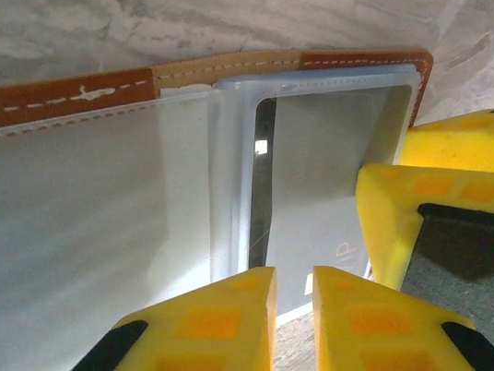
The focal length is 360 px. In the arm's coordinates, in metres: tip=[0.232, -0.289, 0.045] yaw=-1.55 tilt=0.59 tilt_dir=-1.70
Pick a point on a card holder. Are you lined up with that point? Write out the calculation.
Card holder: pixel (82, 94)
Going straight down, the gripper lands at: (254, 237)
Gap right in the image ~ -0.032 m
Gap up in the image ~ 0.051 m
Image right, in the arm's axes = (cos(yaw), sin(yaw)) = (cos(-1.55), sin(-1.55)) = (0.021, -1.000)
Image up, in the arm's axes = (-sin(yaw), cos(yaw)) = (1.000, 0.021)
Move = gap right * image right + gap up * image up = -0.032 * (0.021, -1.000) + 0.051 * (1.000, 0.021) = (0.050, 0.033) m
Target = tip + move = (0.232, -0.289) + (0.050, 0.033) = (0.282, -0.256) m
Distance to move = sqrt(0.050**2 + 0.033**2) = 0.060 m
Lined up (within 0.02 m)? 0.060 >= 0.02, so no
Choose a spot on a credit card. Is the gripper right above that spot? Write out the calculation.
Credit card: pixel (331, 159)
Going straight down, the gripper lands at: (254, 237)
Gap right in the image ~ 0.028 m
Gap up in the image ~ 0.018 m
Image right, in the arm's axes = (cos(yaw), sin(yaw)) = (cos(-1.55), sin(-1.55)) = (0.021, -1.000)
Image up, in the arm's axes = (-sin(yaw), cos(yaw)) = (1.000, 0.021)
Move = gap right * image right + gap up * image up = 0.028 * (0.021, -1.000) + 0.018 * (1.000, 0.021) = (0.019, -0.028) m
Target = tip + move = (0.232, -0.289) + (0.019, -0.028) = (0.251, -0.317) m
Distance to move = sqrt(0.019**2 + (-0.028)**2) = 0.034 m
Lined up (within 0.02 m)? 0.034 >= 0.02, so no
